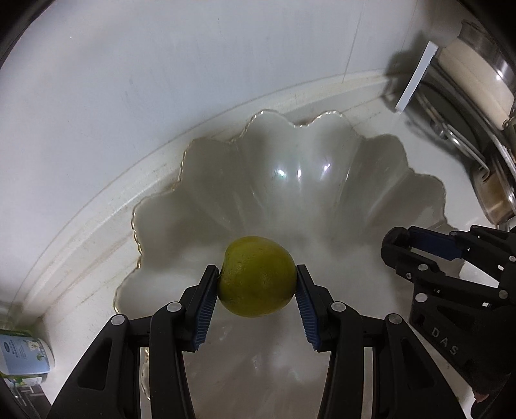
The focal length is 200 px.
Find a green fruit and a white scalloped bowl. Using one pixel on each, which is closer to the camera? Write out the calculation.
Green fruit: pixel (258, 277), depth: about 9.4 cm
White scalloped bowl: pixel (325, 191), depth: about 17.8 cm
Compare the depths: 9.4 < 17.8
Answer: green fruit
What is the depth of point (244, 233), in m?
0.169
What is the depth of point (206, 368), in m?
0.116
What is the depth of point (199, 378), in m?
0.106
